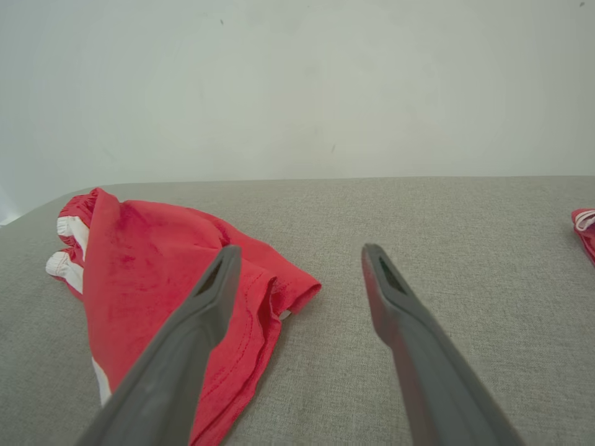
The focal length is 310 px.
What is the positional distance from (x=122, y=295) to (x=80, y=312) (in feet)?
0.25

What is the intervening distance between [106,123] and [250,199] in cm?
55.7

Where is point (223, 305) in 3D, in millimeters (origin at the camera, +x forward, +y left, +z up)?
(86, 22, -24)

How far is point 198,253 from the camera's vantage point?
24.2cm

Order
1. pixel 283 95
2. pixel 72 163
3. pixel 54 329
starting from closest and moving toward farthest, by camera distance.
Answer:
pixel 54 329 → pixel 283 95 → pixel 72 163

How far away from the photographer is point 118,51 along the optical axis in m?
0.66

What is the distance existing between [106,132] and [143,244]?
0.63 metres

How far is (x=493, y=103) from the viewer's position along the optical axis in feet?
1.67

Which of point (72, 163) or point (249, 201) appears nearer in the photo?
point (249, 201)

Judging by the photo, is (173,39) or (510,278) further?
(173,39)

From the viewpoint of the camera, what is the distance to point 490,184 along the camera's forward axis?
1.243 feet

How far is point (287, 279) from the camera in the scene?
8.10 inches

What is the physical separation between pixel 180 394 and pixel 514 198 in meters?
0.39

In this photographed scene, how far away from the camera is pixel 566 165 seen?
0.51 m

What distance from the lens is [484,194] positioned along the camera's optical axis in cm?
35.2

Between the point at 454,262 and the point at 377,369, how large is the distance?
4.79 inches

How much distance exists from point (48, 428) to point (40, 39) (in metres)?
0.85

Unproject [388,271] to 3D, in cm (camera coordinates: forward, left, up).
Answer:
(9.4, -2.9, -1.6)

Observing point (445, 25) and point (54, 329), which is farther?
point (445, 25)

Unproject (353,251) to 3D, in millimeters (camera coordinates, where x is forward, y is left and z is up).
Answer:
(279, -51, -27)

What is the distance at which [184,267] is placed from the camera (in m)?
0.25

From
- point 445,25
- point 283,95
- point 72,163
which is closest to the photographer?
point 445,25

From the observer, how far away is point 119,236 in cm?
29.2
